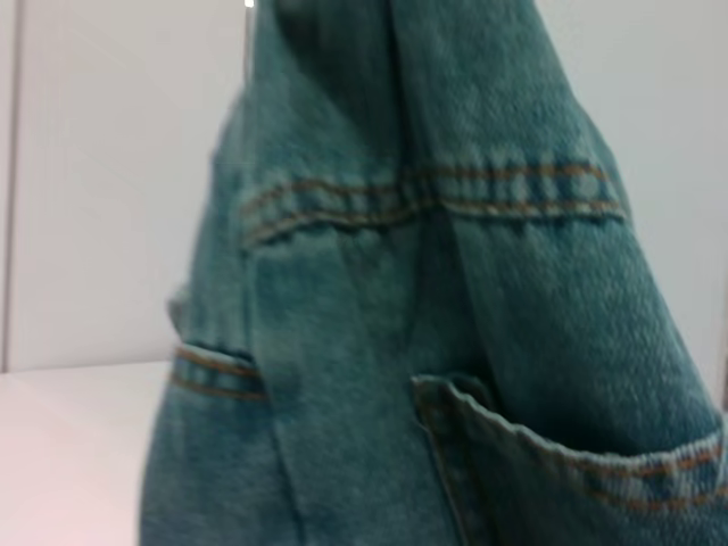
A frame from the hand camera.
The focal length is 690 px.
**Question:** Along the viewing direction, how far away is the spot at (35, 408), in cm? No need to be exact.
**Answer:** 76 centimeters.

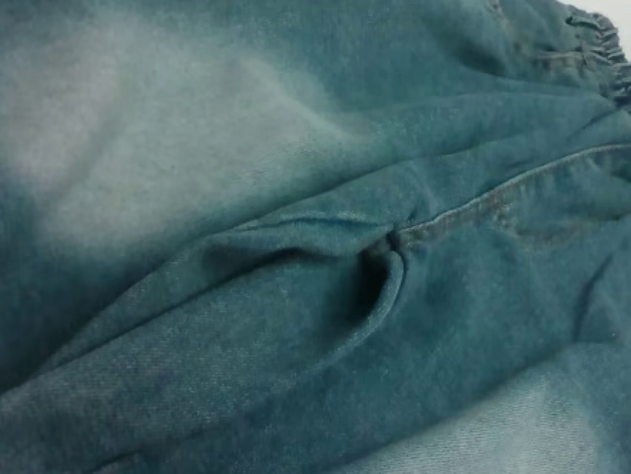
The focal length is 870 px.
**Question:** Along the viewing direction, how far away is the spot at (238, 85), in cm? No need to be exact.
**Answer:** 36 centimeters.

